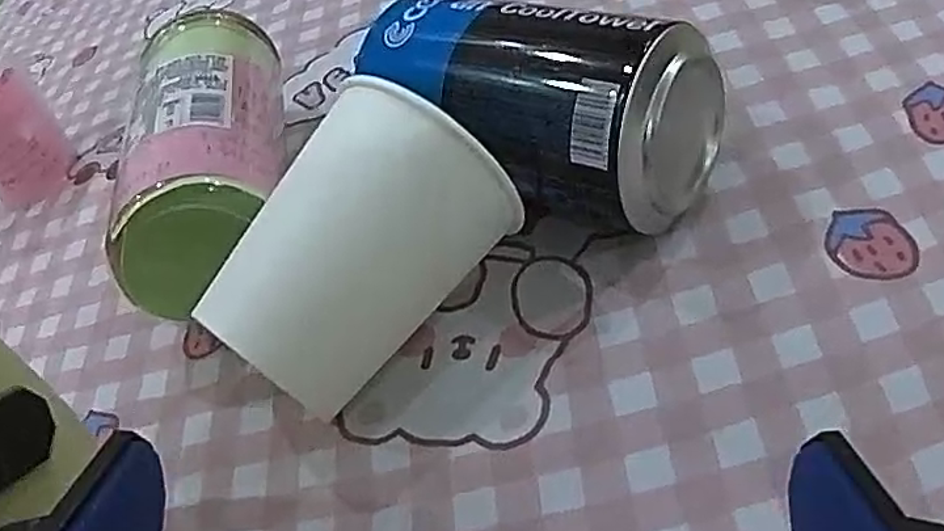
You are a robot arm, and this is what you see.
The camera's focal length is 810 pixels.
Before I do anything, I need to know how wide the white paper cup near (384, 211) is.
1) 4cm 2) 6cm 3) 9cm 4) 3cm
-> 2) 6cm
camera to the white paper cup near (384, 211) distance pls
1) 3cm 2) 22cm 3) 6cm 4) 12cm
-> 2) 22cm
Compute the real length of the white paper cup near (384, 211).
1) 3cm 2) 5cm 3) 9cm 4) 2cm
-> 3) 9cm
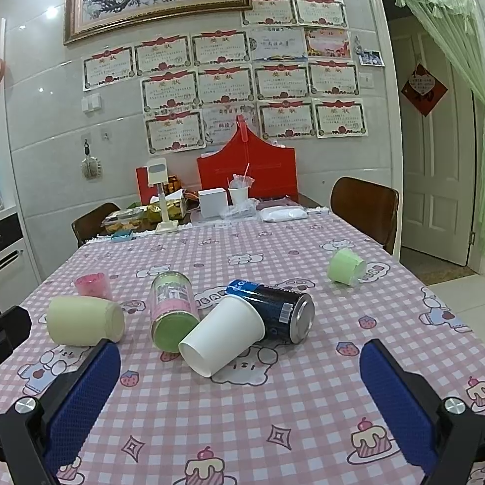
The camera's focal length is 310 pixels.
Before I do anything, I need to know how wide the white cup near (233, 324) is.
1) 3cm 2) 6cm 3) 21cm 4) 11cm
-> 2) 6cm
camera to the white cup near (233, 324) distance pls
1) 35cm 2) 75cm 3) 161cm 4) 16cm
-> 1) 35cm
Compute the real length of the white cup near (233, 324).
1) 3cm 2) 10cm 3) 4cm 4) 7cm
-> 2) 10cm
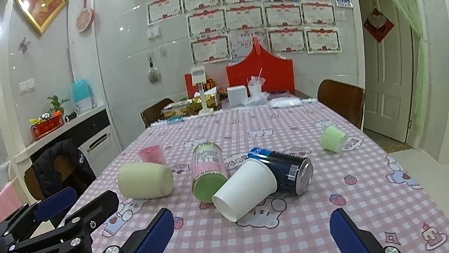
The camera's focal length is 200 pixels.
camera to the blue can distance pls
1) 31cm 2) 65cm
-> 1) 31cm
